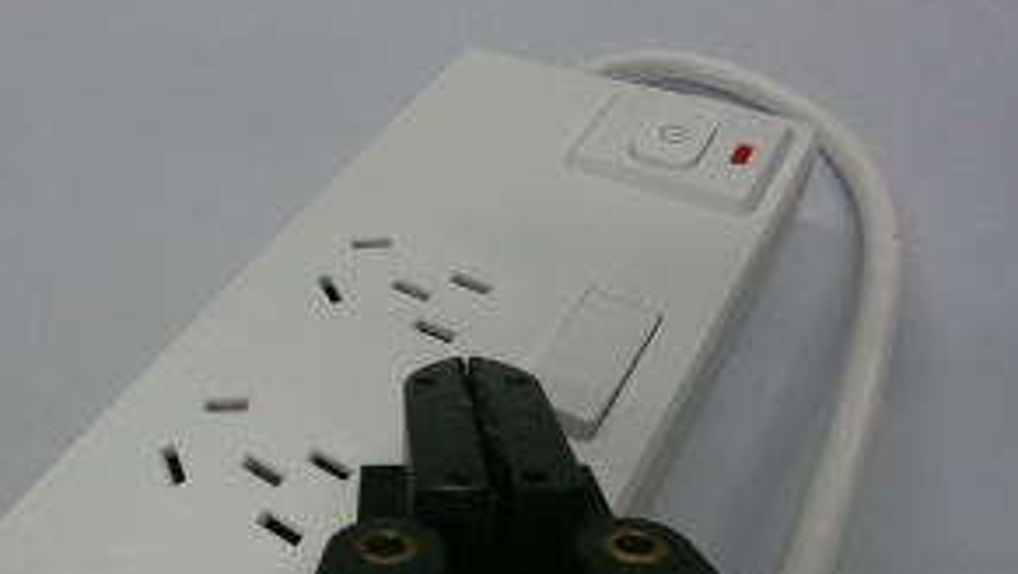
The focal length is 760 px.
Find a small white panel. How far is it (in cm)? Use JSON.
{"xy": [596, 358], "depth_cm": 12.5}
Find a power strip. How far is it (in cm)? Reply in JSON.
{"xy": [239, 358], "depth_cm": 13.7}
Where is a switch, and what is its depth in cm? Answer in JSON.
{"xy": [683, 145], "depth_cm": 15.2}
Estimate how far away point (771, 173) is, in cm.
14.6
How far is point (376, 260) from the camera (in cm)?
14.7
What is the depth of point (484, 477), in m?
0.077
